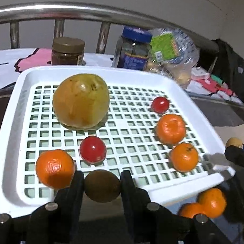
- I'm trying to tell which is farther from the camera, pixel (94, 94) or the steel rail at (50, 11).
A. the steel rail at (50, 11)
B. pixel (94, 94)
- A. the steel rail at (50, 11)
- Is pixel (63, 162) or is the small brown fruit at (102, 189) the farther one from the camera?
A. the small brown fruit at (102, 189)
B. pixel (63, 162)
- B. pixel (63, 162)
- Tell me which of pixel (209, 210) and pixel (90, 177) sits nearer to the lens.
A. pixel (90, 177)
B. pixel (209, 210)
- A. pixel (90, 177)
